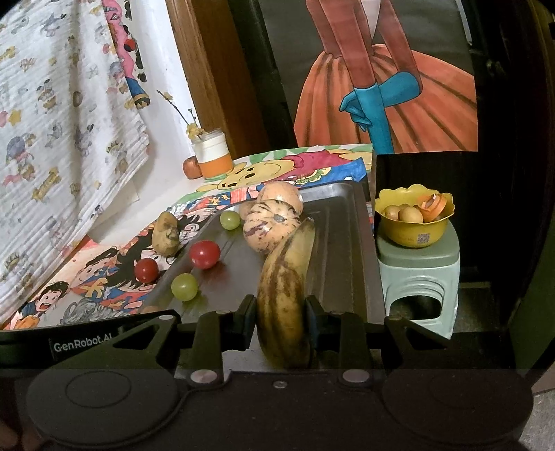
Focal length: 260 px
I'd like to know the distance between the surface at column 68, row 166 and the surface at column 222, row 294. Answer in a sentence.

From the surface at column 68, row 166 to the surface at column 222, row 294 it is 39.9 centimeters.

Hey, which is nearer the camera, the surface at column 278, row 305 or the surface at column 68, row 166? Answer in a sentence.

The nearer to the camera, of the surface at column 278, row 305 and the surface at column 68, row 166, is the surface at column 278, row 305.

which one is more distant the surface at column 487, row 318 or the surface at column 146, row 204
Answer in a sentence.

Of the pair the surface at column 487, row 318 and the surface at column 146, row 204, the one farther out is the surface at column 487, row 318.

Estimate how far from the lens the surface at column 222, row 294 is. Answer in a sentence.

The surface at column 222, row 294 has a depth from the camera of 22.1 centimeters.

